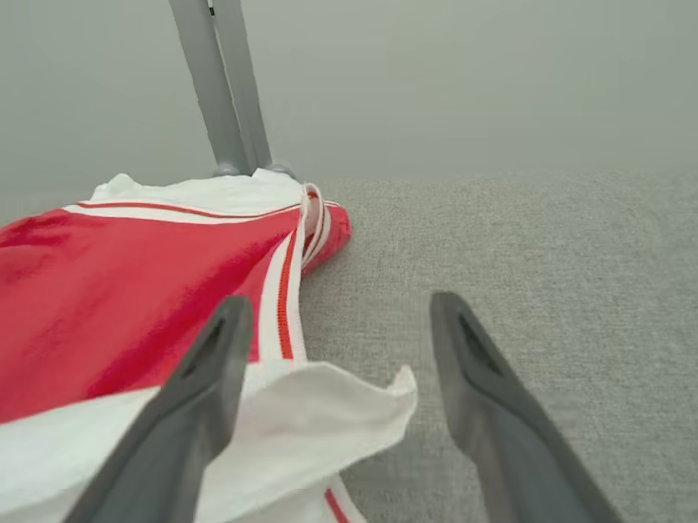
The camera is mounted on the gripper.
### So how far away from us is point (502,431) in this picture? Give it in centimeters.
Point (502,431) sits about 7.7 cm away.

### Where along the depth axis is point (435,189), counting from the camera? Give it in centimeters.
Close to 29.4 cm.

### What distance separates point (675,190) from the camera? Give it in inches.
It's roughly 10.7 in from the lens.

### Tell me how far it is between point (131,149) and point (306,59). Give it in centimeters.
roughly 26.4 cm

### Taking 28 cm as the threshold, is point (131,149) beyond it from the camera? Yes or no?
Yes.

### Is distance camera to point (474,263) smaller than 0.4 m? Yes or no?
Yes.

